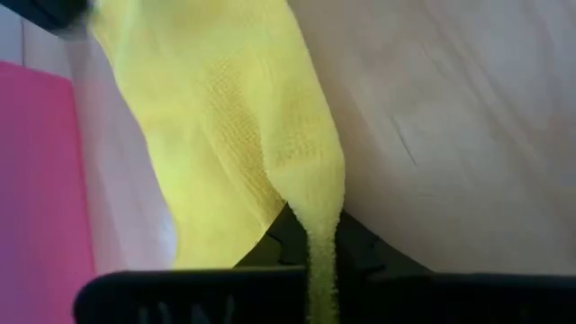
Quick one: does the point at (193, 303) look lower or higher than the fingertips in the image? lower
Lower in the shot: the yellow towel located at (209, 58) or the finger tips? the finger tips
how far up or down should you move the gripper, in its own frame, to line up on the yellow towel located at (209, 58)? 5.6cm up
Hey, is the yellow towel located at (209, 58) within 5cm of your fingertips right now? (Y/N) N
